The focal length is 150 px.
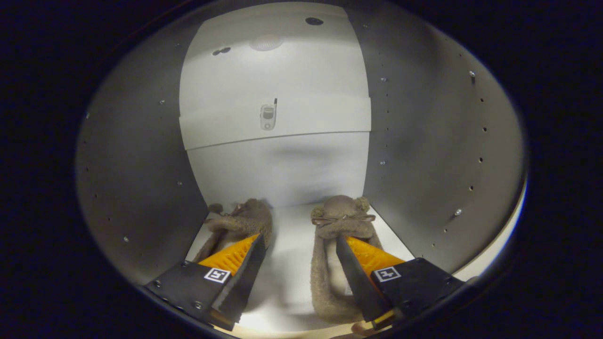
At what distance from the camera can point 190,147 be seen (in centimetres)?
21.7

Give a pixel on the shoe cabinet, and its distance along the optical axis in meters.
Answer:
(424, 155), 0.148 meters

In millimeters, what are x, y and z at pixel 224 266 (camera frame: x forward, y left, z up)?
(77, 55, -71)

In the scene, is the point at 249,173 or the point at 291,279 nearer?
the point at 291,279

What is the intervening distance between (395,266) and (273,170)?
0.24 meters

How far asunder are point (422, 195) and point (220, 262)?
23.0cm

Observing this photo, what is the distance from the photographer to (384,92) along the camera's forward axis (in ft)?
0.62

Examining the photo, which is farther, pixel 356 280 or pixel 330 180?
pixel 330 180

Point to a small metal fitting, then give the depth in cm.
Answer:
[267, 116], 22.2 cm

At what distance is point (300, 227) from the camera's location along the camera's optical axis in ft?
0.83

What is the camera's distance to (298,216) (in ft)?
0.91

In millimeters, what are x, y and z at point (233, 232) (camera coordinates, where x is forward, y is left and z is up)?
(163, 89, -81)

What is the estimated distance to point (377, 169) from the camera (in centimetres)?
25.7

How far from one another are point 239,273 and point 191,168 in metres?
0.26

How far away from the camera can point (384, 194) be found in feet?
0.80

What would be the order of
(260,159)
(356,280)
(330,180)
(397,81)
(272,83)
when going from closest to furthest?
(356,280) → (397,81) → (272,83) → (260,159) → (330,180)

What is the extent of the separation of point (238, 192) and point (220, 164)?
7.4 centimetres

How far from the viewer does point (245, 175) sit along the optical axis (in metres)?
0.26

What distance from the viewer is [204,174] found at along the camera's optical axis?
0.25 meters
